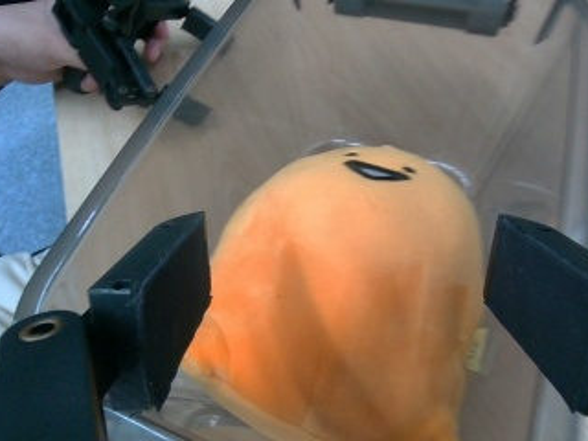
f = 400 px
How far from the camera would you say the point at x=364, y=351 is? 13.2 cm
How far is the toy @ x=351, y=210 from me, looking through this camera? 15.4 cm
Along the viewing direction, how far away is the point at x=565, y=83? 15.9 cm
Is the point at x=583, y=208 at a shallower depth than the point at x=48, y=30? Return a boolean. True
